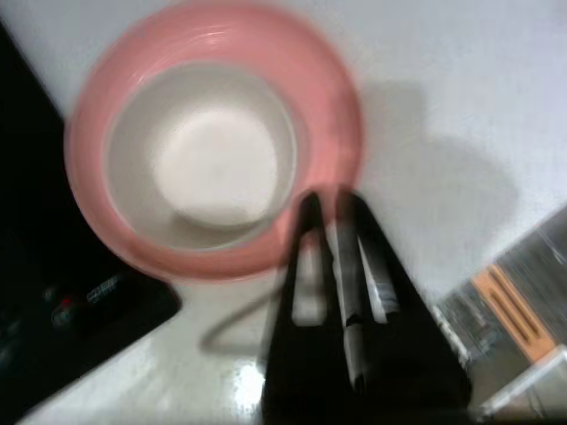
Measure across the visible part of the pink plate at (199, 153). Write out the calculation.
Real span ≈ 20.2 cm
Edge pixels: (111, 249), (314, 31)
Span in pixels = √((314 − 111)² + (249 − 31)²) = 298 px
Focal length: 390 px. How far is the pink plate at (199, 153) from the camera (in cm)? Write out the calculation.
Distance = focal length × real span / span in pixels = 390 × 20.2 / 298 = 26.4 cm
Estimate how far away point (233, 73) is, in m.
0.278
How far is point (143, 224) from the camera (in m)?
0.263
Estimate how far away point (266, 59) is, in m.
0.275
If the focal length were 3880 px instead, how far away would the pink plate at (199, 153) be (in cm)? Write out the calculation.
Distance = focal length × real span / span in pixels = 3880 × 20.2 / 298 = 263.0 cm
